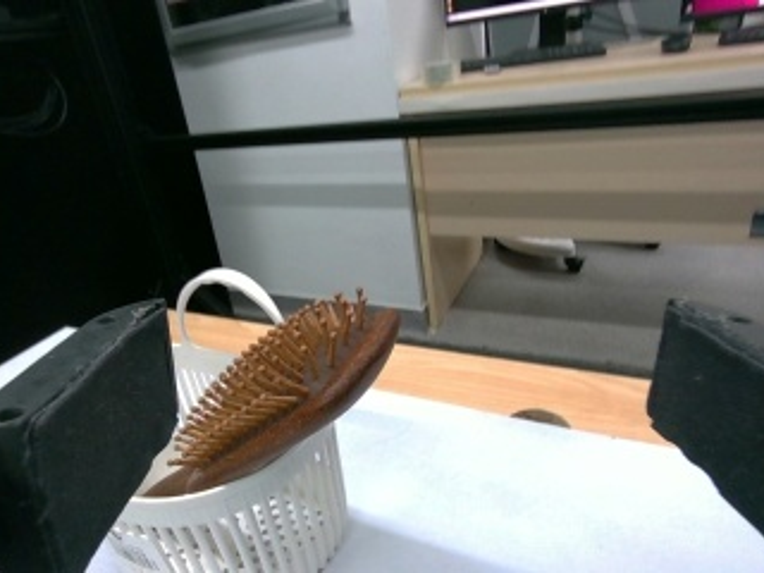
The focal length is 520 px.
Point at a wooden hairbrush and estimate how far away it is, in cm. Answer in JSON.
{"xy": [299, 376], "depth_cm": 20.4}
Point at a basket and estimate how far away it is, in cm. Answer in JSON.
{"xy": [261, 524], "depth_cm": 24.9}
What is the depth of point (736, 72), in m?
1.017
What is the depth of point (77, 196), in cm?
145.9
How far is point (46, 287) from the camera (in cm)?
143.6
